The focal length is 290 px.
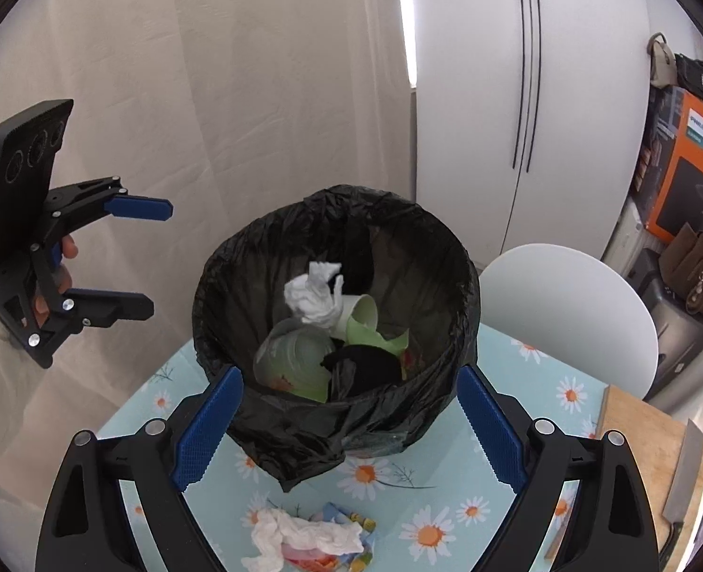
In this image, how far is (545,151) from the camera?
0.883m

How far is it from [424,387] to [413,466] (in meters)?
0.175

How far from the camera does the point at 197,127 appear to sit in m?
0.466

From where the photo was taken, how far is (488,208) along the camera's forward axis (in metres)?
1.232

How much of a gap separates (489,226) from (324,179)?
87.5 centimetres

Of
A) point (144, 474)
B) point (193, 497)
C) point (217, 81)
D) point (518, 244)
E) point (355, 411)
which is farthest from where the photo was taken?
point (518, 244)

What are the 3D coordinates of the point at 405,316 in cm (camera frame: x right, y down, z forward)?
(6.5, 3.6, 34.5)

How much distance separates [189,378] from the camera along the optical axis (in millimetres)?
372

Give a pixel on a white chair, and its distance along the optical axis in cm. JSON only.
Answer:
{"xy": [569, 300], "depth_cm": 38.8}

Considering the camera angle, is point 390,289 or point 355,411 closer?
point 355,411

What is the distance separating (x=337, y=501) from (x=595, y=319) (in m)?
0.467

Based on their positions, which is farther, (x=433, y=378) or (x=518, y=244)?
(x=518, y=244)

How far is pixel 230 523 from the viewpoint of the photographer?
22.8 centimetres

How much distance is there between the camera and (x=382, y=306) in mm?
377

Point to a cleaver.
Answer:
(682, 480)

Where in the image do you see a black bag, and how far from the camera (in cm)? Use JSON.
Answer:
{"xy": [215, 286], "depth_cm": 25.4}

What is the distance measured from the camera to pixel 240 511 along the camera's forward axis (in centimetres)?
24.0

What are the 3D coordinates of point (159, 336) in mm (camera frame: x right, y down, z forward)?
(-452, 119, 571)

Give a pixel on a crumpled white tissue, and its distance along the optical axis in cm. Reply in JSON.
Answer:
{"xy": [314, 293], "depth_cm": 29.9}

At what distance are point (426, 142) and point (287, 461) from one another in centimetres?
136.2

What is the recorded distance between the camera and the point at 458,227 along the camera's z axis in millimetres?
1416
